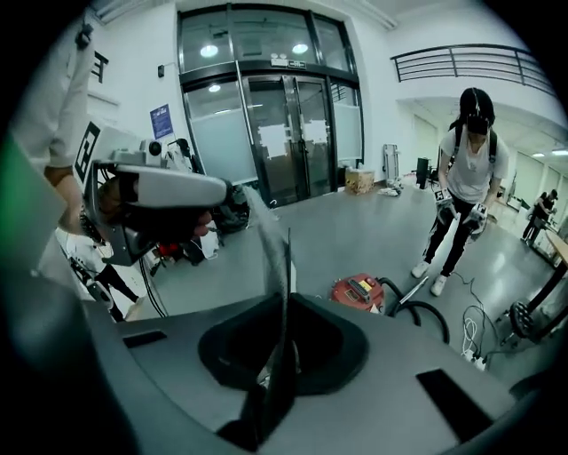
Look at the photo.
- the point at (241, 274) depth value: 1.38 m
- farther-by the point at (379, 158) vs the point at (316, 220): 0.68 m
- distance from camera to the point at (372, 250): 1.40 m
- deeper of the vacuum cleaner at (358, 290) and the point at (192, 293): The point at (192, 293)
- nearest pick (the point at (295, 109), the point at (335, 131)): The point at (295, 109)
